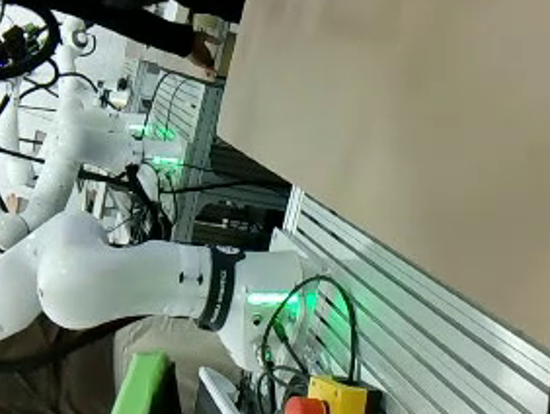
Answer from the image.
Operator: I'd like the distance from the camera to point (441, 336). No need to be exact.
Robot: About 72 centimetres from the camera.
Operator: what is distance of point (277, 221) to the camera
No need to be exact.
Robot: Around 229 centimetres.
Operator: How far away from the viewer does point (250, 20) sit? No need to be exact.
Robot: The camera is 113 centimetres from point (250, 20).
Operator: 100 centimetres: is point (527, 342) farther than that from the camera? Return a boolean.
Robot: false
